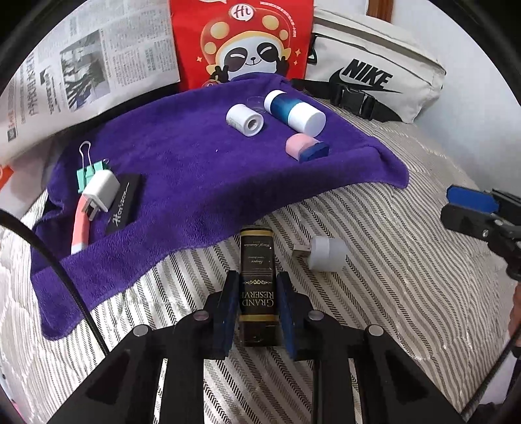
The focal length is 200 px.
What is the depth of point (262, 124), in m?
0.200
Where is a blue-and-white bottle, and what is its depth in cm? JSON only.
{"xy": [294, 112], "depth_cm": 18.9}
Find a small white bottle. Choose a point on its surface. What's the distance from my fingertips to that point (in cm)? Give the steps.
Where the fingertips would meet: at (256, 278), depth: about 13.1 cm
Small white bottle: at (327, 253), depth: about 11.6 cm
Ahead = object depth - fingertip depth = 11.6 - 13.1 = -1.5 cm
Right of the fingertips: about 4.3 cm
Down from the fingertips: about -1.8 cm
Straight-line distance = sqrt(ahead^2 + right^2 + down^2) = sqrt((-1.5)^2 + 4.3^2 + (-1.8)^2) = 4.9 cm
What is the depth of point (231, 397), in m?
0.086
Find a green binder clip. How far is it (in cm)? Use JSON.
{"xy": [89, 171], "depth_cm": 15.5}
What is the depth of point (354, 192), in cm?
16.9
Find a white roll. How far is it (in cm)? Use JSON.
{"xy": [244, 120], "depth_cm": 18.4}
